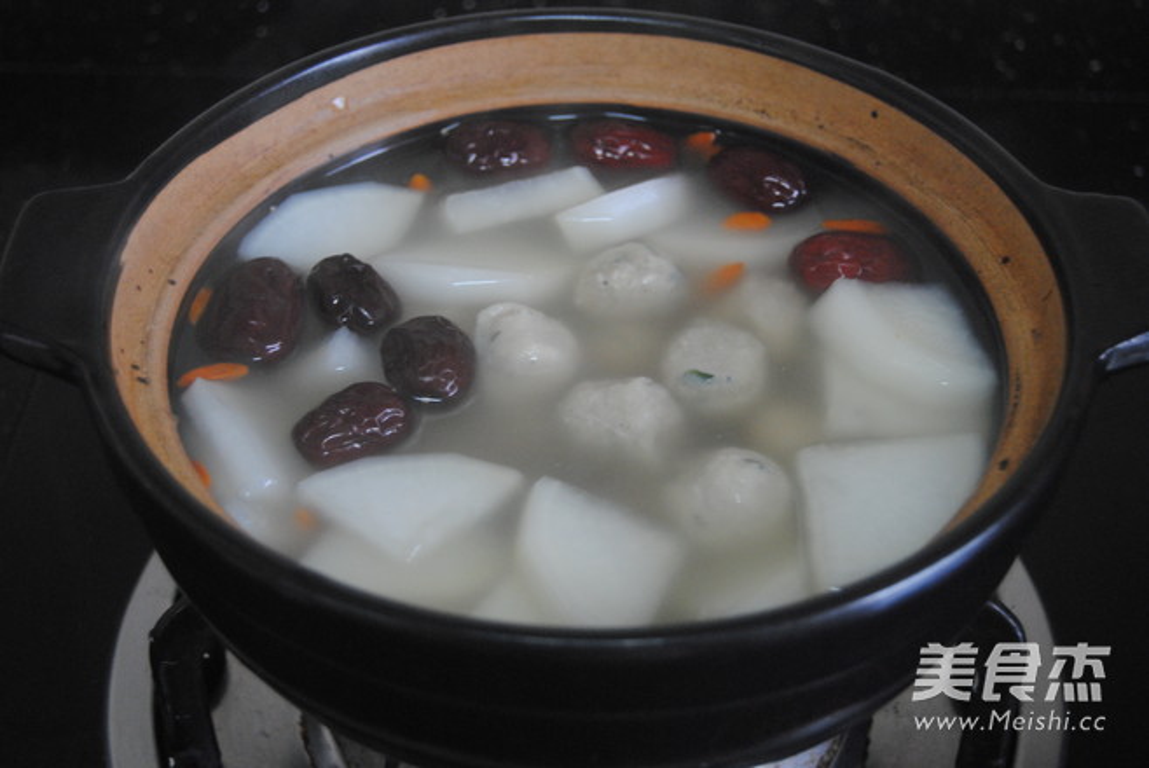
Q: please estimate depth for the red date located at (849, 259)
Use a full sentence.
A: The depth of the red date located at (849, 259) is 51.2 cm.
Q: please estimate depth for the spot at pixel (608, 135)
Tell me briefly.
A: The depth of the spot at pixel (608, 135) is 55.1 cm.
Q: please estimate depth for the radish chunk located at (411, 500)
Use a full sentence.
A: The depth of the radish chunk located at (411, 500) is 45.8 cm.
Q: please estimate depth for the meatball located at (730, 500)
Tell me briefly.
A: The depth of the meatball located at (730, 500) is 45.7 cm.
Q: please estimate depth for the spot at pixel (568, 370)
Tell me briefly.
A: The depth of the spot at pixel (568, 370) is 49.9 cm.
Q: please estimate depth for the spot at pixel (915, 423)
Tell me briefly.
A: The depth of the spot at pixel (915, 423) is 48.0 cm.
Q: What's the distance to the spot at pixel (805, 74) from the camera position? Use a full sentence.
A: The camera is separated from the spot at pixel (805, 74) by 52.2 cm.
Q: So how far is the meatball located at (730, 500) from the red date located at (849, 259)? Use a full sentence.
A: The red date located at (849, 259) lies at a distance from the meatball located at (730, 500) of about 9.0 cm.
